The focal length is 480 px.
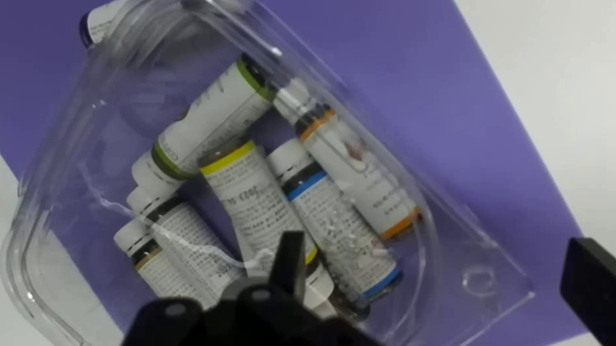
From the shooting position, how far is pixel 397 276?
20.8 centimetres

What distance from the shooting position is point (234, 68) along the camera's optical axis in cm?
20.9

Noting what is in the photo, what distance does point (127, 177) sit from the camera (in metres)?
0.258

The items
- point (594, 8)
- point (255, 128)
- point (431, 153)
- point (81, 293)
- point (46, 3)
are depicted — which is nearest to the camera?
point (594, 8)

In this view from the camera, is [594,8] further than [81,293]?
No

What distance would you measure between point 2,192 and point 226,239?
0.158m

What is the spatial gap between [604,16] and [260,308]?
15.7cm

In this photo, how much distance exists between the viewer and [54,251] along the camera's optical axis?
0.998 ft

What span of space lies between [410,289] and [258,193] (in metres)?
0.080

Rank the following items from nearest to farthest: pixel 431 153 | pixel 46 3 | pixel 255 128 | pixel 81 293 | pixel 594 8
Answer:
pixel 594 8, pixel 431 153, pixel 255 128, pixel 46 3, pixel 81 293

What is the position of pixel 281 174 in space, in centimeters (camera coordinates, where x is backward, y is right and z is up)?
(-21.1, -1.1, -0.1)

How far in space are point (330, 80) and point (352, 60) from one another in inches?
0.52

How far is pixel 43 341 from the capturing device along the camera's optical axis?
0.337 meters

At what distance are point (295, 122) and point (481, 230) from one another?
0.301ft

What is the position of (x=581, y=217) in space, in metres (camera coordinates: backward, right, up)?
(-0.186, 0.111, -0.018)

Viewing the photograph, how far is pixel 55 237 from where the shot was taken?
302mm

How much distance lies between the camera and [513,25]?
0.591 feet

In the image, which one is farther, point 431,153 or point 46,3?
point 46,3

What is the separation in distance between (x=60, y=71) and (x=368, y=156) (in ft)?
0.583

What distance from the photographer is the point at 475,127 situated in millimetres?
193

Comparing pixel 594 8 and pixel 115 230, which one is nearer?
pixel 594 8

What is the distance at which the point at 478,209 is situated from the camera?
201 millimetres

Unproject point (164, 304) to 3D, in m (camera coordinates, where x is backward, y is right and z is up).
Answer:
(-0.109, -0.032, -0.029)
